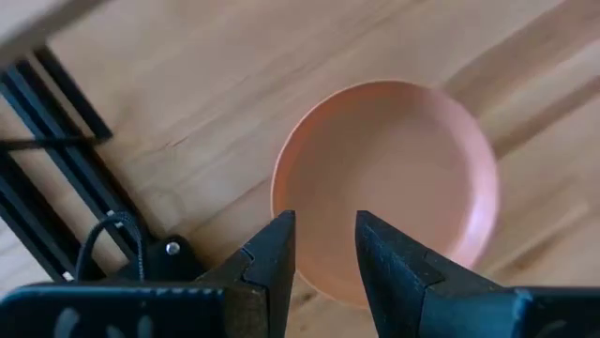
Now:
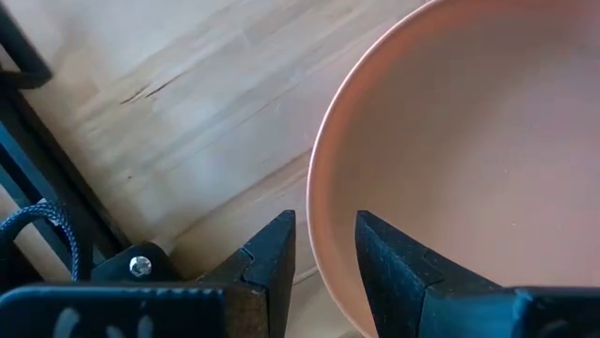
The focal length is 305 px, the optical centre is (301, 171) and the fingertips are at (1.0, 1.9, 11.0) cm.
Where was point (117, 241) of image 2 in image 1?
[152, 236]
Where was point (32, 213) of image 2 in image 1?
[106, 221]
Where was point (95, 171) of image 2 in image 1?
[138, 193]
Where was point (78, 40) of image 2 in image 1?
[130, 115]
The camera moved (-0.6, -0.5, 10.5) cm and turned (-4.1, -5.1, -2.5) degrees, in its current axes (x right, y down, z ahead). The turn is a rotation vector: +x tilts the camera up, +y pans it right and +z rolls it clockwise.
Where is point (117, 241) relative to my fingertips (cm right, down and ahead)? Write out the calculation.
Same point in image 1: (152, 236)
Lens distortion: small
Corrected for the turn = (152, 236) rotated by (4.1, 5.1, 2.5) degrees = (184, 206)
Disparity in x = 184 - 117 = 67 px
Pixels from centre = 184 - 301 = -117 px
Depth = (focal length * move right - pixels from centre * move ahead) / disparity = (305 * (-0.6) - (-117) * 10.5) / 67 = (-183 - (-1228.5)) / 67 = 1045.5 / 67 = 15.6 cm
Right of the camera = (x - centre x) * depth / focal length = (117 - 301) * 15.6 / 305 = -9.4 cm
Down from the camera = (y - centre y) * depth / focal length = (241 - 171) * 15.6 / 305 = 3.6 cm
Offset = (right, down, depth) - fingertips = (-9.4, 3.6, 15.6) - (1.0, 1.9, 11.0) = (-10.4, 1.7, 4.6) cm
Would closing now pinch that exact spot? no
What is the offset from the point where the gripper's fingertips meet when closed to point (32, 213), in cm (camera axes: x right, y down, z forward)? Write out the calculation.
Same point in image 1: (106, 221)
Lens distortion: small
Corrected for the turn = (106, 221) rotated by (4.1, 5.1, 2.5) degrees = (142, 189)
Disparity in x = 142 - 32 = 110 px
Pixels from centre = 142 - 301 = -159 px
Depth = (focal length * move right - pixels from centre * move ahead) / disparity = (305 * (-0.6) - (-159) * 10.5) / 110 = (-183 - (-1669.5)) / 110 = 1486.5 / 110 = 13.5 cm
Right of the camera ~ -12.1 cm
Down from the camera ~ 1.9 cm
Offset = (right, down, depth) - fingertips = (-12.1, 1.9, 13.5) - (1.0, 1.9, 11.0) = (-13.1, 0.0, 2.5) cm
Would closing now pinch that exact spot? no
